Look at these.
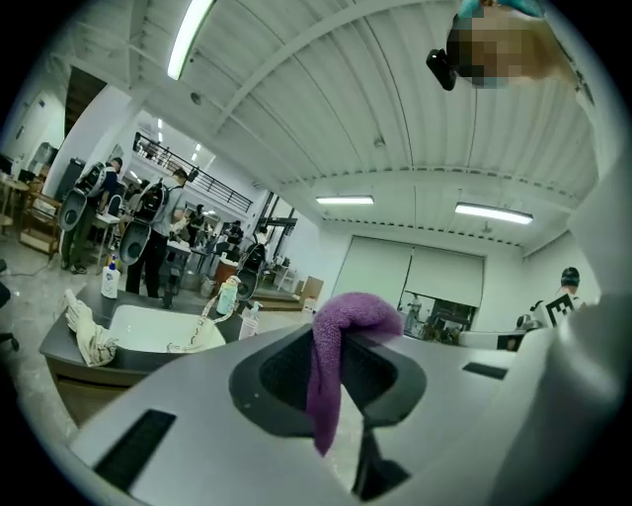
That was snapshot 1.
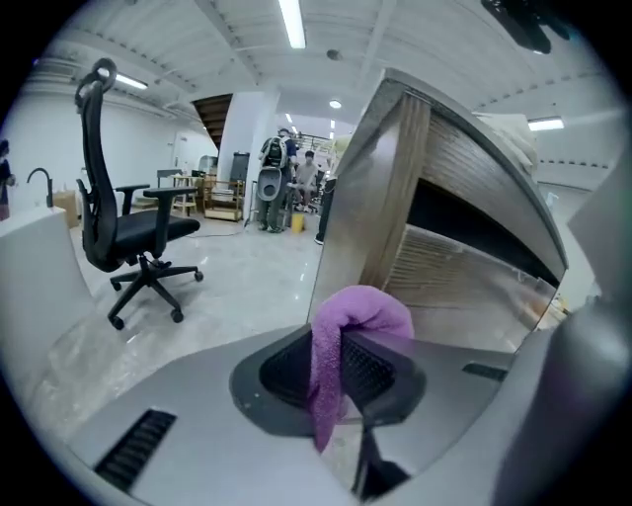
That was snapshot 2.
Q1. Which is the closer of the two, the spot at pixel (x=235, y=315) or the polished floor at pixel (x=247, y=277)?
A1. The spot at pixel (x=235, y=315).

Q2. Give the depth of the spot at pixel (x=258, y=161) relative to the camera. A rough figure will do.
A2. 2.2 meters.

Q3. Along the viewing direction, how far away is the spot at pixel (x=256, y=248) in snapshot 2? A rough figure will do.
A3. 1.6 meters.

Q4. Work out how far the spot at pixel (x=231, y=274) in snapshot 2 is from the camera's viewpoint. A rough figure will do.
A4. 1.1 meters.

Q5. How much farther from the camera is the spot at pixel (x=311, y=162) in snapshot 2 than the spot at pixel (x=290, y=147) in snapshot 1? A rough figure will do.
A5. 0.7 meters.

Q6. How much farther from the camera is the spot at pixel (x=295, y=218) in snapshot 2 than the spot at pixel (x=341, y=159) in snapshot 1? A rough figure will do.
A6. 0.4 meters.

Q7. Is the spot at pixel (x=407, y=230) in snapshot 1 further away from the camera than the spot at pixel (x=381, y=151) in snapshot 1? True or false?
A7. True.

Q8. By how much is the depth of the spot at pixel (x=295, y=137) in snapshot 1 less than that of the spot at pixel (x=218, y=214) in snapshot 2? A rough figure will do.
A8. 0.4 meters.

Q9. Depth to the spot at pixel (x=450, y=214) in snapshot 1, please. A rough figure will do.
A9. 2.2 meters.

